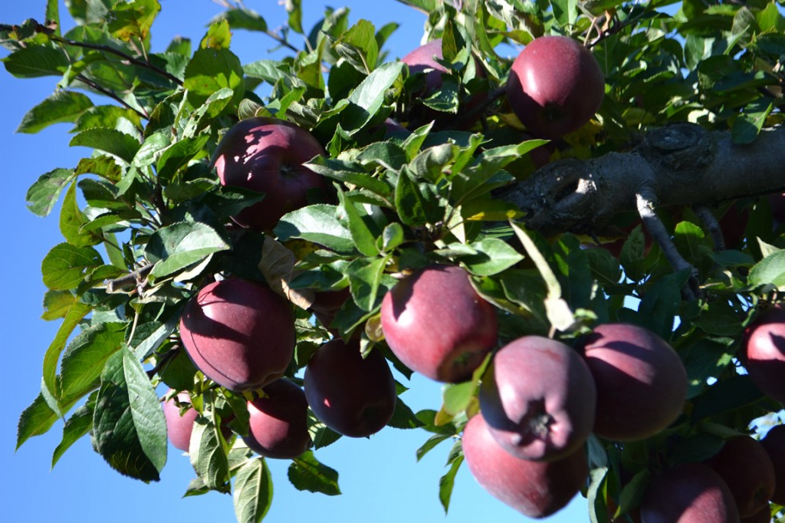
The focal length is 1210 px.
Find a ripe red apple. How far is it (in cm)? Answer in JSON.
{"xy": [521, 473], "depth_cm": 67.8}
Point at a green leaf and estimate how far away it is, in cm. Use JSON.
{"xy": [129, 419], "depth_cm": 78.9}
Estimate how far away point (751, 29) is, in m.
1.00
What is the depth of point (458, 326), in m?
0.68
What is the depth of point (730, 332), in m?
0.79
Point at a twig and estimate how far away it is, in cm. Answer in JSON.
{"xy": [120, 55], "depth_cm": 98.6}
